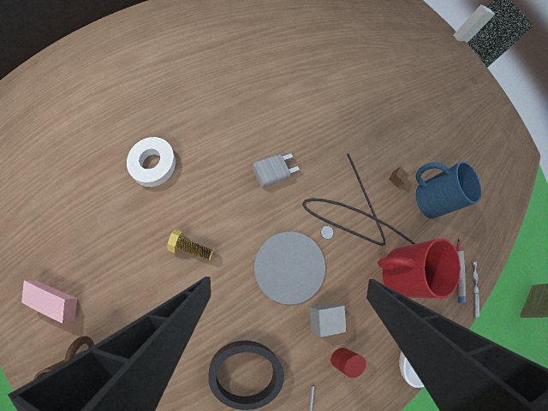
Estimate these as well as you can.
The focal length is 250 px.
Input: Give the distance from the end effector fingertips to the roll of tape @ (250,399). Use a full sentence.
Output: The distance separating the roll of tape @ (250,399) from the fingertips is 248mm.
Input: how much left or right till im lined up with point (462,290)
Use a full sentence.
Output: Taken left-right from the claw, point (462,290) is located 350mm to the right.
Input: What is the current distance between the fingertips and the block @ (328,319)? Use a full sentence.
Output: The gap between the jaw tips and the block @ (328,319) is about 192mm.
Input: to reach the cylinder @ (348,362) do the jaws go right? Reply YES or NO.
Output: YES
Input: how far is the coin @ (326,232) off the gripper centerline, left or right? Use a full sentence.
Output: Measured left/right from the fingertips, the coin @ (326,232) sits 65mm to the right.
Input: Is the target, the bolt @ (187,246), left or right of where the fingers are? Use a full sentence.
Output: To grasp the bolt @ (187,246), the jaws have to slide left.
